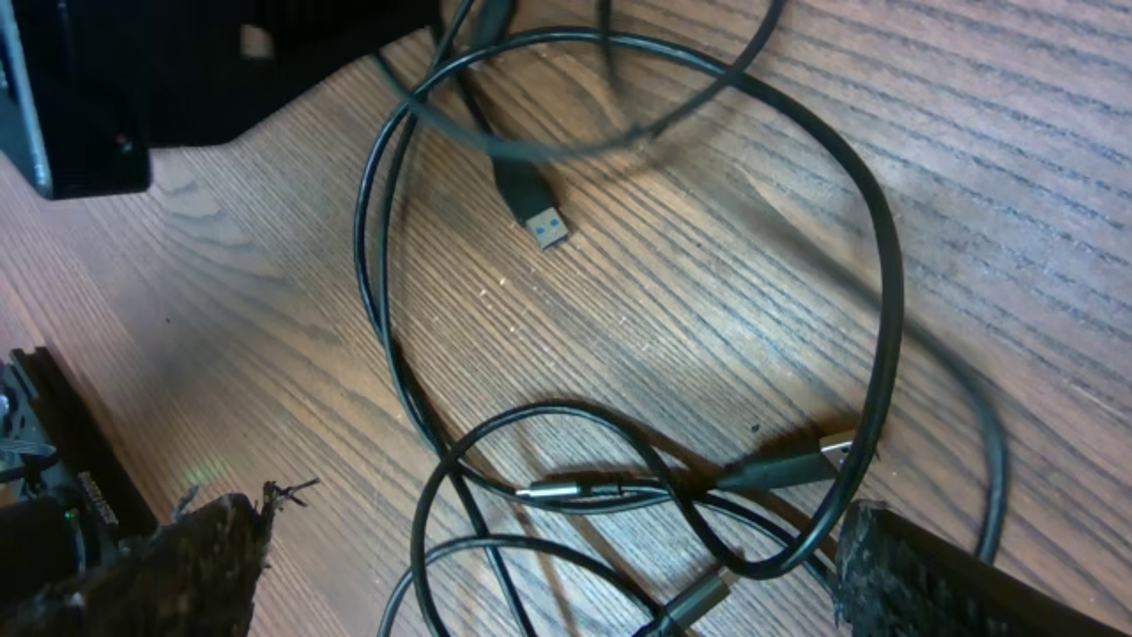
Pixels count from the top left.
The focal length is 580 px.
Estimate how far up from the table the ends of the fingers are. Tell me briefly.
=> I'd estimate 4.5 inches.
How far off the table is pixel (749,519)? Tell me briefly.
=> It's 0.0 inches up.
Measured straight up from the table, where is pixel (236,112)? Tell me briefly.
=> It's 4.6 inches up.
